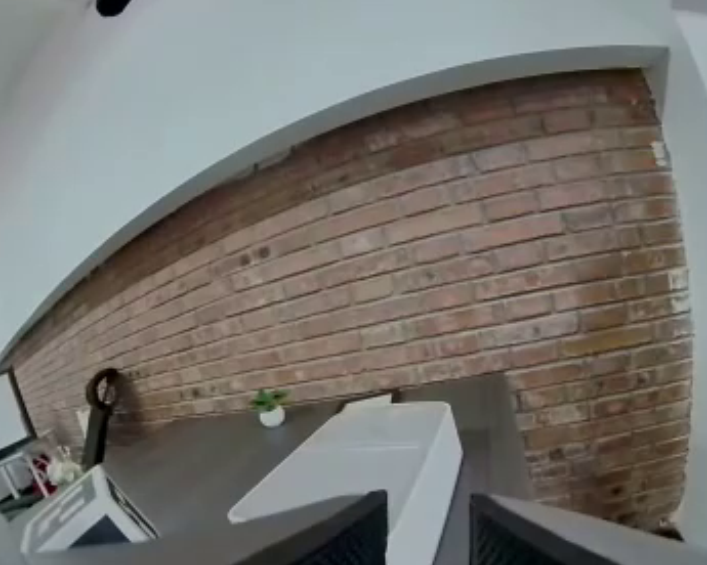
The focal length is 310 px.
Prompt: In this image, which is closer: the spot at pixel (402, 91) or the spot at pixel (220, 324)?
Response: the spot at pixel (402, 91)

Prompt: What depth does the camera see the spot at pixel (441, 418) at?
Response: 36.1 cm

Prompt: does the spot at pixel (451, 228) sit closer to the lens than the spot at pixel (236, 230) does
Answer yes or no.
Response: yes

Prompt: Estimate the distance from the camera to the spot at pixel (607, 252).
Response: 55.3 cm

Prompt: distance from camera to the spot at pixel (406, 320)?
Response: 73.5 cm

